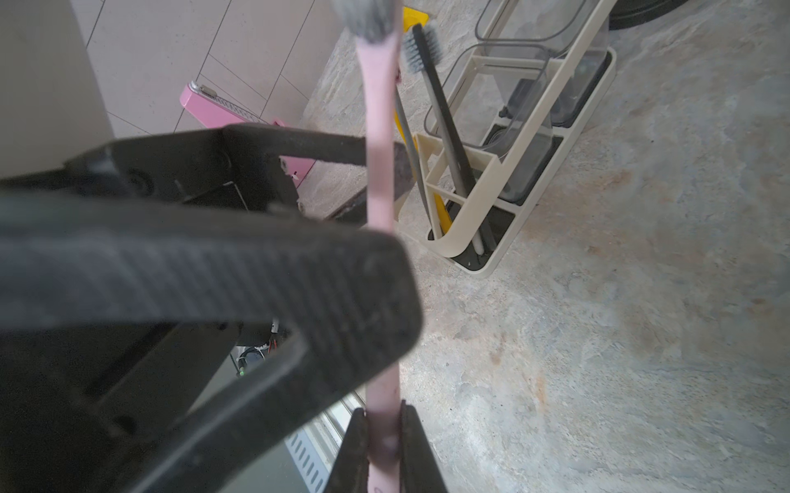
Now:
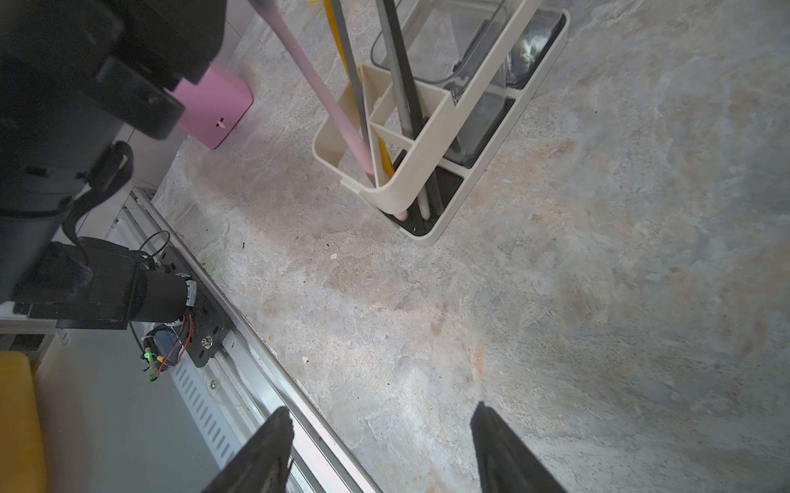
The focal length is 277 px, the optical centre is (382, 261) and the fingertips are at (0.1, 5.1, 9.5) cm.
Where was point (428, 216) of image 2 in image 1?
[481, 251]
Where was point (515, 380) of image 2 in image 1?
[580, 412]
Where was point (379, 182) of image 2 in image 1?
[436, 234]
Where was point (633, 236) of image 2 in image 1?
[704, 266]
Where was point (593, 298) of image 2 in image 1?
[662, 330]
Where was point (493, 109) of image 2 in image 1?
[540, 147]
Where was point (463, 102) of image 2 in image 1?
[509, 158]
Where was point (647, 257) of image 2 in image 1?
[723, 288]
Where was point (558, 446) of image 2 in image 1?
[633, 484]
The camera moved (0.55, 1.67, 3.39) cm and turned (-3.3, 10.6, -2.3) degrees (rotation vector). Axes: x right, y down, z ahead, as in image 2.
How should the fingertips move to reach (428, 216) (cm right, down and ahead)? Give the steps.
Same point in image 1: (481, 251)
Lens distortion: small, but non-square pixels can throw off triangulation
Estimated depth: about 26.1 cm
Right of the camera: about 4.3 cm
Down from the camera: about -3.9 cm
From the fingertips = (right, down, depth) - fingertips = (4.3, -3.9, 26.1) - (0.1, 5.1, 9.5) = (4.2, -9.0, 16.6) cm
Between the fingers? no
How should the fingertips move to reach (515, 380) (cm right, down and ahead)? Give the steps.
Same point in image 1: (580, 412)
Lens distortion: small, but non-square pixels can throw off triangulation
Estimated depth: about 22.2 cm
Right of the camera: about 10.7 cm
Down from the camera: about 8.9 cm
From the fingertips = (right, down, depth) - fingertips = (10.7, 8.9, 22.2) - (0.1, 5.1, 9.5) = (10.6, 3.8, 12.7) cm
Between the fingers? no
